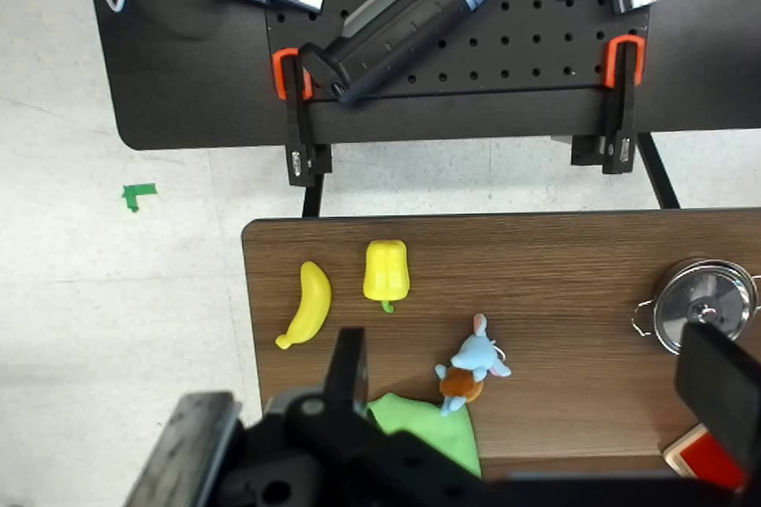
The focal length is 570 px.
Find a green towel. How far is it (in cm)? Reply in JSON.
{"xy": [401, 414], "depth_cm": 61.9}
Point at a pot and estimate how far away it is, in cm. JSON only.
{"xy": [704, 288], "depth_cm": 55.6}
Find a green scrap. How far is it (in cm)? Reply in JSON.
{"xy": [140, 189], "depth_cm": 125.4}
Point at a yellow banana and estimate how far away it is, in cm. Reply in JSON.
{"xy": [314, 302], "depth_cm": 57.1}
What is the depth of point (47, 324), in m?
1.370
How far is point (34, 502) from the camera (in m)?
1.546
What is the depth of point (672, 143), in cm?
118.3
